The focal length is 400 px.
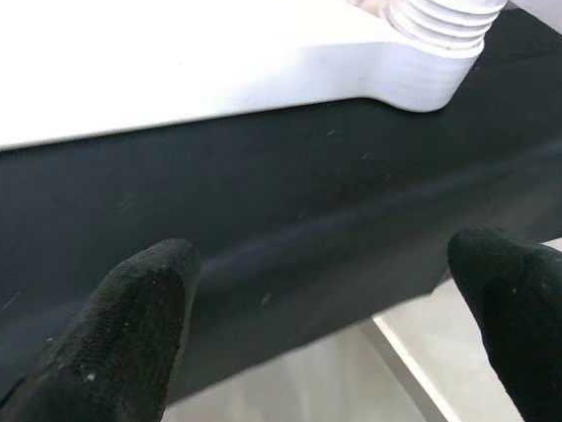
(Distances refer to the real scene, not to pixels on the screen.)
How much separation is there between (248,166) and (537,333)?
5.11 inches

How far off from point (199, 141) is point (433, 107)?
133 millimetres

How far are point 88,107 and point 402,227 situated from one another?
145 millimetres

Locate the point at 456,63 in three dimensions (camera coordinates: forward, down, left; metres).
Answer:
(0.205, -0.077, -0.092)

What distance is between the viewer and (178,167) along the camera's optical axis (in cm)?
17.0

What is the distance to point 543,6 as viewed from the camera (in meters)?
0.358

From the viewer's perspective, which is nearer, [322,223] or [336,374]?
[322,223]

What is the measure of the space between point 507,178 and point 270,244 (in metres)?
0.137

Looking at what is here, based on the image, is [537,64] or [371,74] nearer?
[371,74]

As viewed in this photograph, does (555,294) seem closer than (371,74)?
Yes

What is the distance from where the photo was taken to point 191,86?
0.596 feet

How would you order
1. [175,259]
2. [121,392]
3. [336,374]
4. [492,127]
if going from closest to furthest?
[121,392]
[175,259]
[492,127]
[336,374]

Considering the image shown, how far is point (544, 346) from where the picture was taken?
0.067 meters

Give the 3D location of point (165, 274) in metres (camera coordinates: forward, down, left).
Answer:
(0.083, 0.013, 0.024)

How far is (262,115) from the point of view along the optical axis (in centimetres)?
19.9

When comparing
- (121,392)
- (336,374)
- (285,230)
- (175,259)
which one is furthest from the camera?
(336,374)

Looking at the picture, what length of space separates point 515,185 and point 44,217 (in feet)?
0.728

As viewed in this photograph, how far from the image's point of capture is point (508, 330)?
76 millimetres

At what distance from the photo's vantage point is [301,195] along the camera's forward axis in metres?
0.170

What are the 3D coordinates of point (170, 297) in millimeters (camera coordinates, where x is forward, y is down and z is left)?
(84, 18, 23)

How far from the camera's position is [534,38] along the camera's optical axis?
1.031 feet

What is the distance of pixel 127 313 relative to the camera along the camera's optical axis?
0.228 feet

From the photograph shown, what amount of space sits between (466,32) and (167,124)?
152 millimetres
